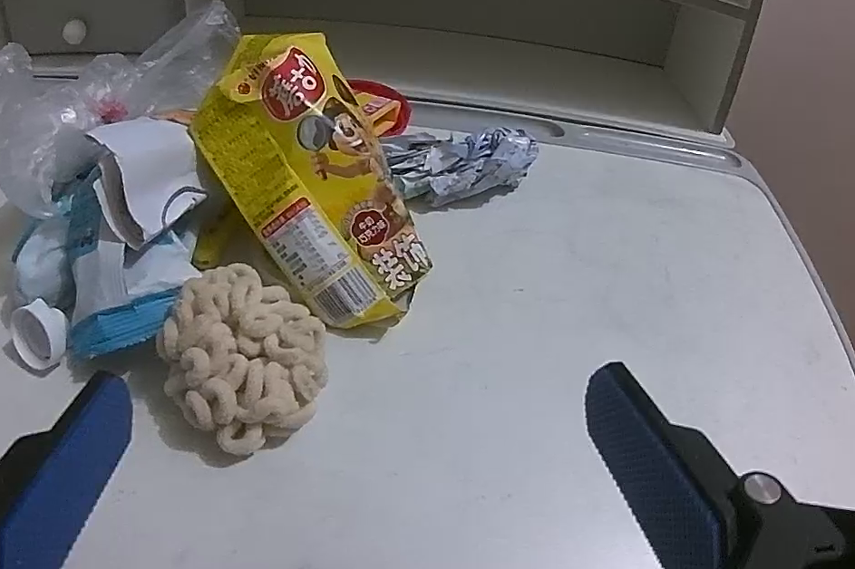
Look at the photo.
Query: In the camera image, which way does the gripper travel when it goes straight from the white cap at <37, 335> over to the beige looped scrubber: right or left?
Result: Right
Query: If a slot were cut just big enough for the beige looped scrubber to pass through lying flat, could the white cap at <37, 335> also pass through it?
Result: Yes
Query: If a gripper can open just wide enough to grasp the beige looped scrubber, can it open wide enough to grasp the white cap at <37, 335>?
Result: Yes
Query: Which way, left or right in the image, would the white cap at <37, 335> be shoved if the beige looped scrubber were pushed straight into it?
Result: Left
